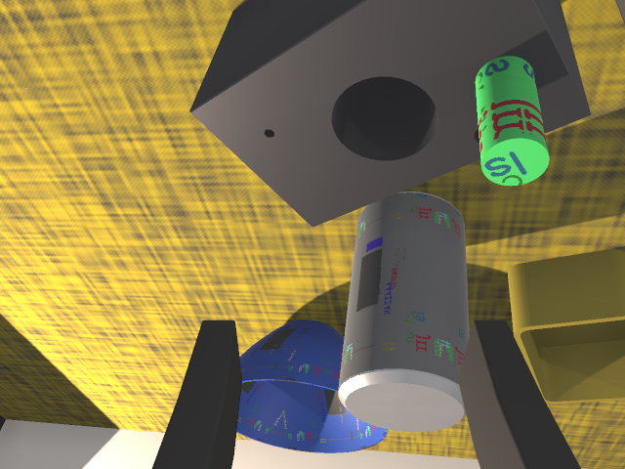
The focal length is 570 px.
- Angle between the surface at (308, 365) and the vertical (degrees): 19 deg
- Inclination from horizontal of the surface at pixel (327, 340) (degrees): 54 deg
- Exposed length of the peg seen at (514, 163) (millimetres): 40 millimeters
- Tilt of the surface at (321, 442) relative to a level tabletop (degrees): 78 deg
